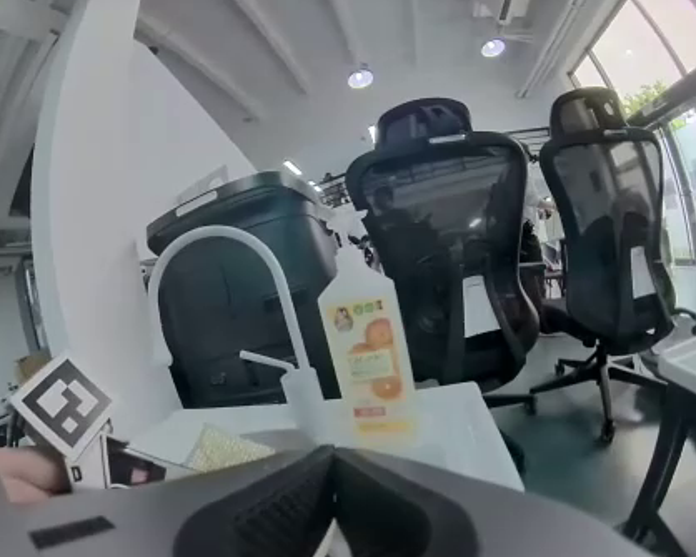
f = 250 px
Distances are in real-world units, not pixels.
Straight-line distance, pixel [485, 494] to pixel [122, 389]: seven hundred seven millimetres.
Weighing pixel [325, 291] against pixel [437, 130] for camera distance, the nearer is pixel [325, 291].
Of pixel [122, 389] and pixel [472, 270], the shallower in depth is pixel [122, 389].
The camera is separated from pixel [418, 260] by seven hundred eleven millimetres.
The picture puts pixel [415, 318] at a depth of seven hundred thirty-nine millimetres.
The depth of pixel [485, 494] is fifty-two millimetres.
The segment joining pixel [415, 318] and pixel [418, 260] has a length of one hundred seventy-four millimetres.
